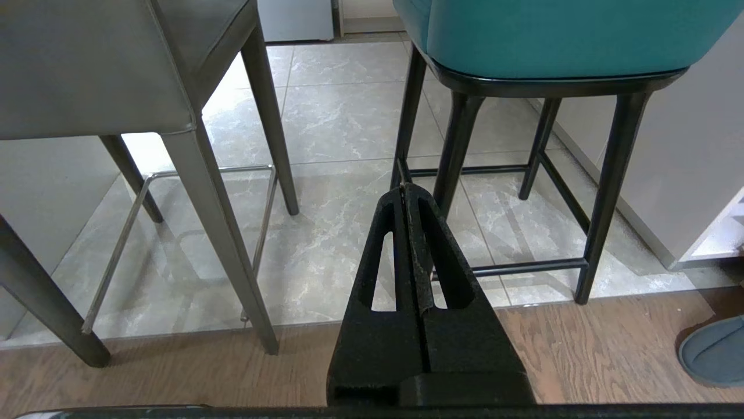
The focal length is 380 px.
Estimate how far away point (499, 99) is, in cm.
162.3
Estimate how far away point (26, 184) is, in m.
0.90
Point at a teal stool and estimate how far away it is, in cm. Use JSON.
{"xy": [552, 35], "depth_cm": 43.0}
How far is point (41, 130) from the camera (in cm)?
41.7
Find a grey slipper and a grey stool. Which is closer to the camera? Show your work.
Grey slipper: pixel (715, 349), depth ≈ 73.7 cm
Grey stool: pixel (93, 64), depth ≈ 37.3 cm
Comparison: 37.3 < 73.7
Closer: grey stool
